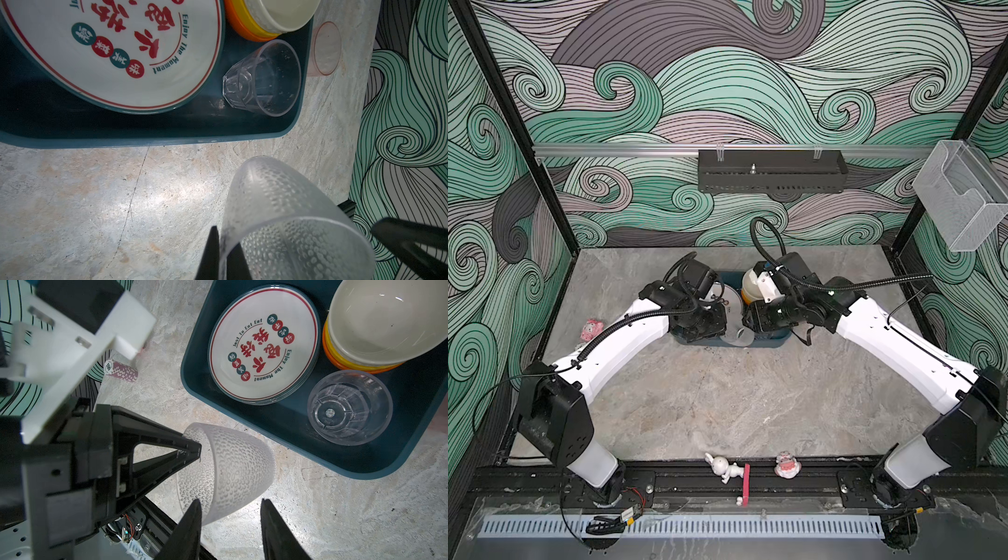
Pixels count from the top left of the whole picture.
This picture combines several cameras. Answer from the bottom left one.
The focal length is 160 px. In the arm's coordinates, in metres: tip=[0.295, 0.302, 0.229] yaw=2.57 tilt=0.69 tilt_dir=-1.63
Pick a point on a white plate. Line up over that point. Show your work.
White plate: at (262, 343)
Going straight down, the gripper lands at: (228, 507)
Error right in the image ≈ -0.008 m, ignoring height (the point only appears right of the landing spot because of the viewpoint)
Error up in the image ≈ 0.202 m
Image right, in the arm's axes = (cos(yaw), sin(yaw)) = (cos(2.57), sin(2.57)) = (-0.841, 0.541)
Image up, in the arm's axes = (-sin(yaw), cos(yaw)) = (-0.541, -0.841)
Move = error right × image right + error up × image up = -0.008 × (-0.841, 0.541) + 0.202 × (-0.541, -0.841) = (-0.103, -0.174) m
Goal = tip + move = (0.295, 0.302) + (-0.103, -0.174) = (0.192, 0.128) m
Length of the move = √((-0.103)² + (-0.174)²) = 0.202 m
Lined up before moving (within 0.02 m)? 0.202 ≥ 0.02, so no
